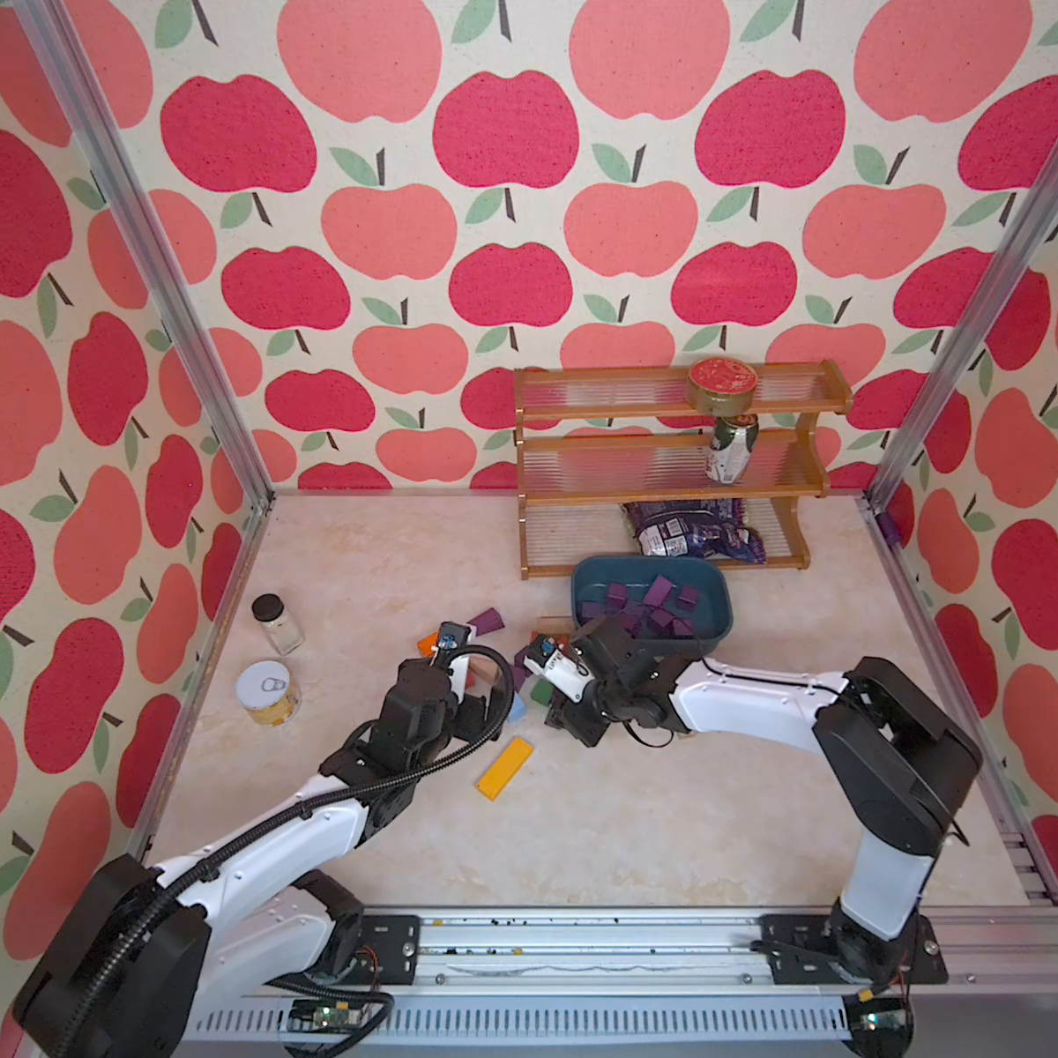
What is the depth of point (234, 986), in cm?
53.1
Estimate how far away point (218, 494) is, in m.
1.109
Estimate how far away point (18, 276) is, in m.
0.685
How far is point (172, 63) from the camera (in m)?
0.754
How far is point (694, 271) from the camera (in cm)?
96.3
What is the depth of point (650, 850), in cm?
83.2
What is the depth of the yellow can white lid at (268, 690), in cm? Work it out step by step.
Opposite edges: (243, 666), (292, 714)
Actual span ≈ 10.0 cm
Apparent span = √((292 − 243)² + (714 − 666)²) = 69 px
Focal length ≈ 650 px
Depth = focal length × actual span ÷ apparent span = 650 × 10.0 ÷ 69 = 94.2 cm
